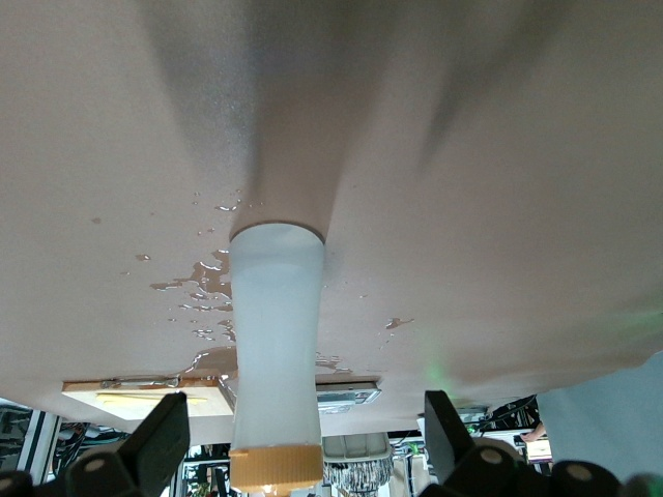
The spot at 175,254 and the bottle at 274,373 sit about 5.2 inches from each other.
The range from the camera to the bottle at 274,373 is 9.3 inches.
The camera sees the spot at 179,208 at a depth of 10.1 inches.
